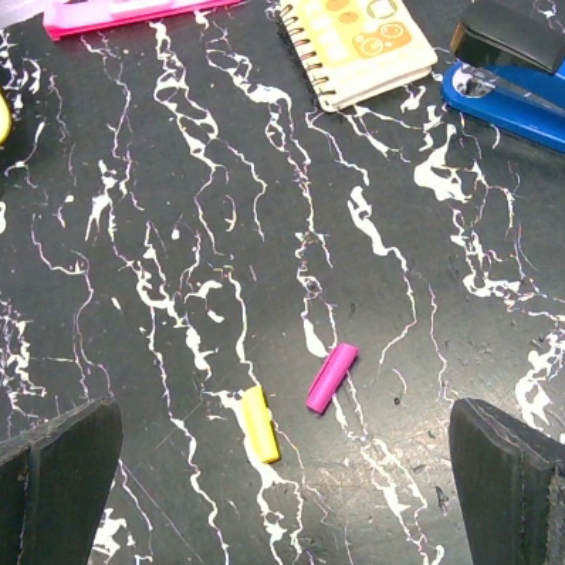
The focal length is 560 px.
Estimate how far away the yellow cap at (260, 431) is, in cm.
31.4
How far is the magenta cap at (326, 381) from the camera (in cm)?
31.1
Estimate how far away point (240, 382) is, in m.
0.329
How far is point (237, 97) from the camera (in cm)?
39.8
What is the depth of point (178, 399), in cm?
33.2
